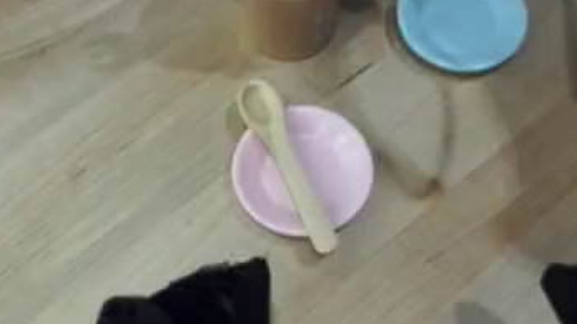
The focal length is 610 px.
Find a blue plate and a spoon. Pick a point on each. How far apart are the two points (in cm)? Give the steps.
Blue plate: at (463, 10), depth ≈ 37.8 cm
Spoon: at (260, 102), depth ≈ 34.8 cm
Difference in the image plane ≈ 14.1 cm
Depth difference = 37.8 − 34.8 = 3.0 cm
Distance = √(difference in the image plane² + depth difference²) = √(14.1² + 3.0²) = 14.4 cm
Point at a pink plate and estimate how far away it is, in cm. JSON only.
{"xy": [330, 145], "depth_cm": 34.9}
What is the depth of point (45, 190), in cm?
35.0
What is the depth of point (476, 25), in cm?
37.5
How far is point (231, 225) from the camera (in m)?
0.342
